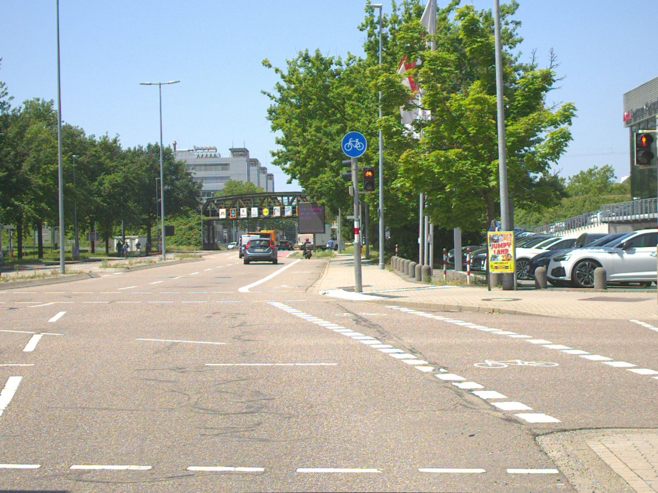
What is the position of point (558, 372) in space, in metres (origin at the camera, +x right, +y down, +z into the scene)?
(2.31, 1.26, 14.13)

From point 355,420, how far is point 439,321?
35.8 ft

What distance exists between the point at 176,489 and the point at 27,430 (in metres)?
2.56

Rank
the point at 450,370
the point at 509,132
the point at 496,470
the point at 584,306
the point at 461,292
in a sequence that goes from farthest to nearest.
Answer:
the point at 509,132, the point at 461,292, the point at 584,306, the point at 450,370, the point at 496,470

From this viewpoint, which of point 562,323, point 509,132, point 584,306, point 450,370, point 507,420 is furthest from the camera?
point 509,132

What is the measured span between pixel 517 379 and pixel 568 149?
64.1 ft

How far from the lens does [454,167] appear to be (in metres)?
32.7

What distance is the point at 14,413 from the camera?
1119cm

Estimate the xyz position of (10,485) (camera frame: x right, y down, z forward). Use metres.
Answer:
(-1.85, 1.38, 8.18)

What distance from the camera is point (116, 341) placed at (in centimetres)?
1844

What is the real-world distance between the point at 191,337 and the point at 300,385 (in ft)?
20.4

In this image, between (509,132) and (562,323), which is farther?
(509,132)

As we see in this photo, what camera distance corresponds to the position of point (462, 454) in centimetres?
925

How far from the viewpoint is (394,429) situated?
10.3 meters

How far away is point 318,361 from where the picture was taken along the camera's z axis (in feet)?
50.2

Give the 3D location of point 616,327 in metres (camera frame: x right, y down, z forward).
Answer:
(4.12, 1.16, 20.16)

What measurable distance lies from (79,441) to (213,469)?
1650 millimetres

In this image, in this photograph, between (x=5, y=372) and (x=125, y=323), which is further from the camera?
(x=125, y=323)

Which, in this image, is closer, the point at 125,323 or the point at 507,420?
the point at 507,420

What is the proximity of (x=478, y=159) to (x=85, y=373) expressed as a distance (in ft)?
64.3

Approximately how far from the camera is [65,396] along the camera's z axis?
12326 mm

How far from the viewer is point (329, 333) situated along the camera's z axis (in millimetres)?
19543

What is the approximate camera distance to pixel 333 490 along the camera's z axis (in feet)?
26.3
